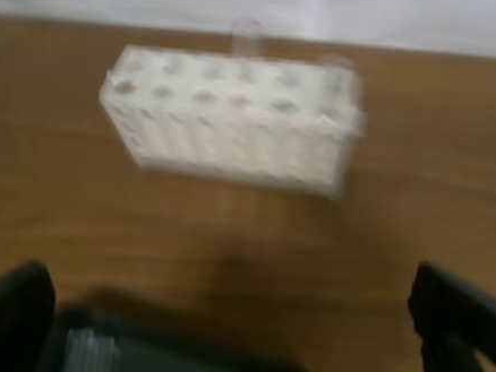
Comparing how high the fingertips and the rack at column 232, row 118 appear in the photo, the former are lower.
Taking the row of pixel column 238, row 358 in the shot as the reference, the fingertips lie above it.
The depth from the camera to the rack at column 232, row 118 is 27.0 centimetres.
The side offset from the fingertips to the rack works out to 1.2 centimetres to the left.
